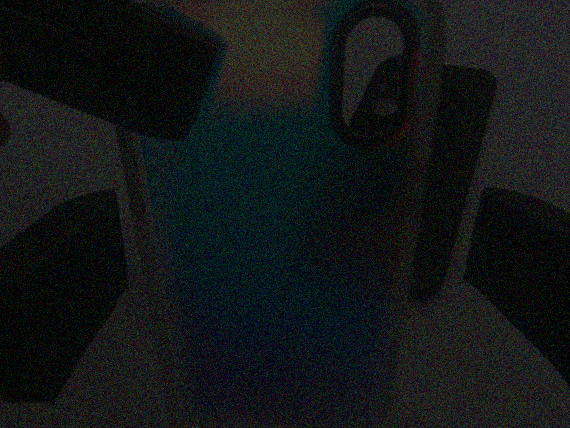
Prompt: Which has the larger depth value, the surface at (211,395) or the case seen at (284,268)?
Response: The surface at (211,395).

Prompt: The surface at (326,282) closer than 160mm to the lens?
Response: Yes.

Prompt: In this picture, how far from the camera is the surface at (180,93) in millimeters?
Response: 71mm.

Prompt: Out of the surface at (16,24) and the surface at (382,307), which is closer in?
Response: The surface at (16,24).

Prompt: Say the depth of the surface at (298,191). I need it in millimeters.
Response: 81mm.

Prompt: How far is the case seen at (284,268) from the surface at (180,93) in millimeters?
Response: 43mm.

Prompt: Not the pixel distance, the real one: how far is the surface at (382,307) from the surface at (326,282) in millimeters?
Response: 22mm.

